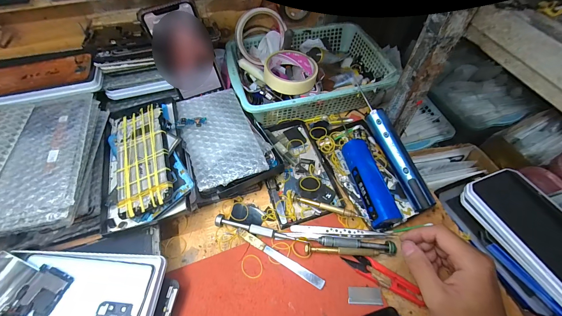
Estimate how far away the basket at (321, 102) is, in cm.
48.0
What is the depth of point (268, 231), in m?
0.340
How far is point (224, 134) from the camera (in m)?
0.363
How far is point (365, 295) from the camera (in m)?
0.302
